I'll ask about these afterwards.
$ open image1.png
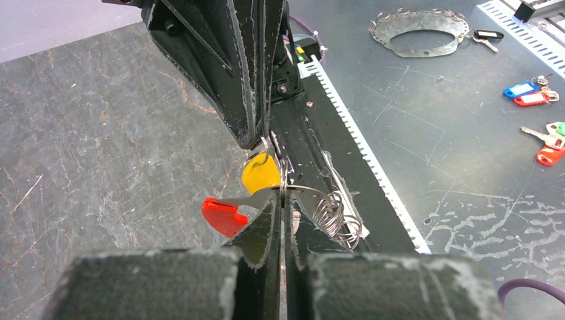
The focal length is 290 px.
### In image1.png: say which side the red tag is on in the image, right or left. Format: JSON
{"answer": "right"}

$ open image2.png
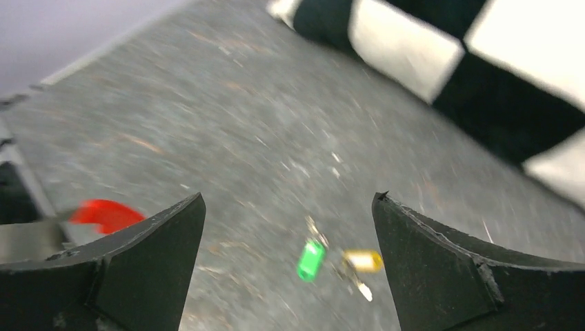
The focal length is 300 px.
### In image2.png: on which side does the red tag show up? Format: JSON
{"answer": "left"}

